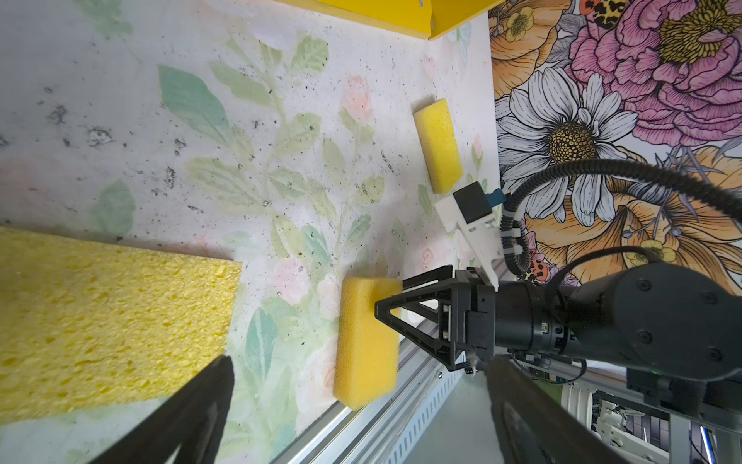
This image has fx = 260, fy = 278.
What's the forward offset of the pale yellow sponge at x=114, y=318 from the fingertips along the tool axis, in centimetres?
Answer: 4.2 centimetres.
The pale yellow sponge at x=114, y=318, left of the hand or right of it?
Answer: Left, I think.
